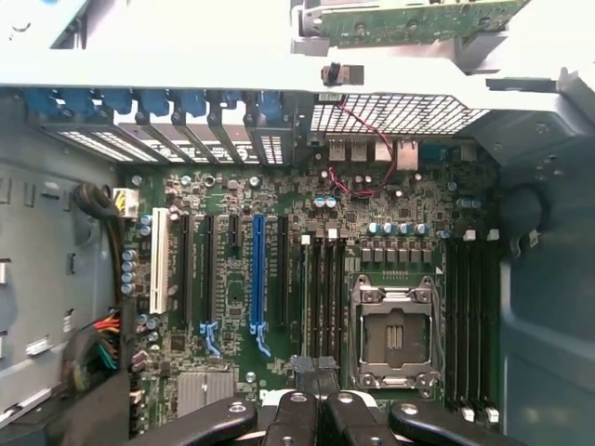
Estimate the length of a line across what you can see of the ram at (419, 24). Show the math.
Actual size ≈ 14.7 cm
Edge pixels: (321, 31), (509, 19)
Size in the image = √((509 - 321)² + (31 - 19)²) = 188 px
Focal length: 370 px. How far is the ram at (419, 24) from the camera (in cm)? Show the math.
Depth = focal length × actual size / size in the image = 370 × 14.7 / 188 = 28.9 cm
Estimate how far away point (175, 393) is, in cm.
31.0
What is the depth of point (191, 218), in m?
0.31
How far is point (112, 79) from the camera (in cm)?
16.7
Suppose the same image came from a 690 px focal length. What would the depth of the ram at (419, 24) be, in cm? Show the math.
Depth = focal length × actual size / size in the image = 690 × 14.7 / 188 = 54.0 cm
